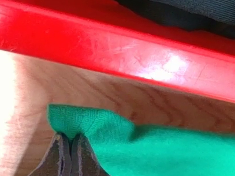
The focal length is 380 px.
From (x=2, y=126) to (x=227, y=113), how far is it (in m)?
0.118

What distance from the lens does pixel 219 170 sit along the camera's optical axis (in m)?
0.202

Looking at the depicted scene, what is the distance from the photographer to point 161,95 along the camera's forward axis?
195 mm

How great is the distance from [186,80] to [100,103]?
0.276 ft

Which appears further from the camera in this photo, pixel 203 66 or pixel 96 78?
pixel 96 78

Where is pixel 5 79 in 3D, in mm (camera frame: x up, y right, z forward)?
(4, -54, 176)

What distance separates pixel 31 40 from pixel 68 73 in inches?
3.31

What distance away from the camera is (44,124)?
187 mm

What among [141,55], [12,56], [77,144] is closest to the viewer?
[141,55]

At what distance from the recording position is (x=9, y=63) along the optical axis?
0.175m

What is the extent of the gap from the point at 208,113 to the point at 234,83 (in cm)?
9.1

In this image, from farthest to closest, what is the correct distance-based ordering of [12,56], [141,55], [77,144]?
[12,56]
[77,144]
[141,55]

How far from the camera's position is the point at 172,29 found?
132mm

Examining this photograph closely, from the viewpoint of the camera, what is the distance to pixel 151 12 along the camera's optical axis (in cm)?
13.5

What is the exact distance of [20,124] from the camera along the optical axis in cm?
18.4

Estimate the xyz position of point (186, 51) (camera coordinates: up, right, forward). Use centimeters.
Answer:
(1.0, 1.9, 10.9)

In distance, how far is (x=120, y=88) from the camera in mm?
190

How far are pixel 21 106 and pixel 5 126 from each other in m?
0.013

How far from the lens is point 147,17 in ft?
0.451

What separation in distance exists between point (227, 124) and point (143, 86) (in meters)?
0.052

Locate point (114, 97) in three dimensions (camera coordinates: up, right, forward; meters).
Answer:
(-0.005, -0.002, 0.191)

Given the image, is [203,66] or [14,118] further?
[14,118]

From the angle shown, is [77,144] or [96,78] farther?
[96,78]
